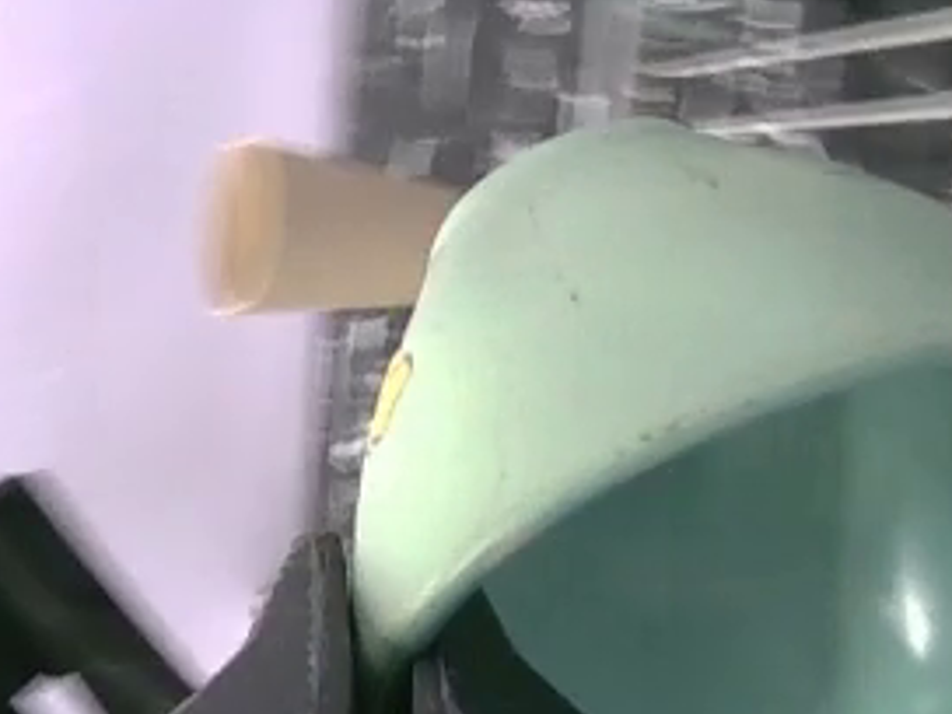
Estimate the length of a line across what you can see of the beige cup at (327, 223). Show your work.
Actual span ≈ 7.6 cm
Endpoints: (309, 310), (342, 160)
Span in pixels = √((342 − 309)² + (310 − 160)²) = 154 px
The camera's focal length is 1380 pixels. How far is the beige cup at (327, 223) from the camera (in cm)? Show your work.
Distance = focal length × actual span / span in pixels = 1380 × 7.6 / 154 = 68.1 cm
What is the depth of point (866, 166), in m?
0.47
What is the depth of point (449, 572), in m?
0.10
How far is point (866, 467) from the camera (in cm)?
16.2
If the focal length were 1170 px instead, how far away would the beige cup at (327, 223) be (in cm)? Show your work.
Distance = focal length × actual span / span in pixels = 1170 × 7.6 / 154 = 57.7 cm
